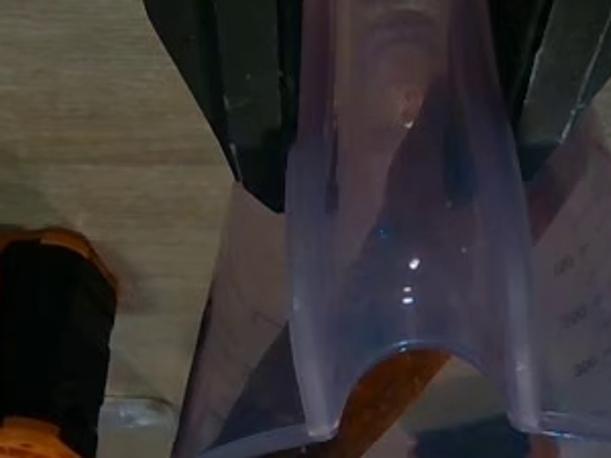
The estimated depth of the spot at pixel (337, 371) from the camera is 85 mm.
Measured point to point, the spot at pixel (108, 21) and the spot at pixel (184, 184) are 71 mm apart.
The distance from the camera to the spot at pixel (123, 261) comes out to 319 mm.
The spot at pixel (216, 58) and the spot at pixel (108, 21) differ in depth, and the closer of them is the spot at pixel (216, 58).
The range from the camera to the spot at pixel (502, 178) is 83 mm.
